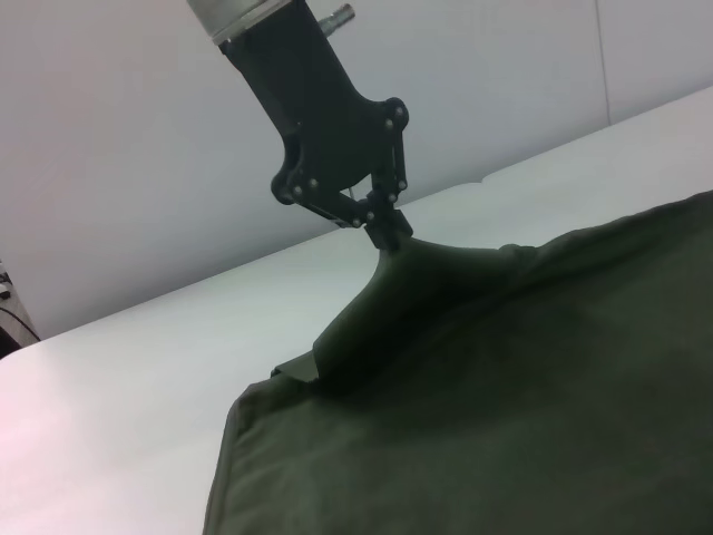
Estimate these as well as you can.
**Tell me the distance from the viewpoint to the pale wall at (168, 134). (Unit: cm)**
about 76.4 centimeters

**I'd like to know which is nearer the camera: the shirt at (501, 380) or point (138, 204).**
the shirt at (501, 380)

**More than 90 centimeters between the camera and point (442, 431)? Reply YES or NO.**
NO

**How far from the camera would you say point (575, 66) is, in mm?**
about 903 millimeters

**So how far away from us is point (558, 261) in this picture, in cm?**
about 57.5 centimeters

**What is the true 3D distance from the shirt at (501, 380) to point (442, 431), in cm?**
about 6.0 centimeters

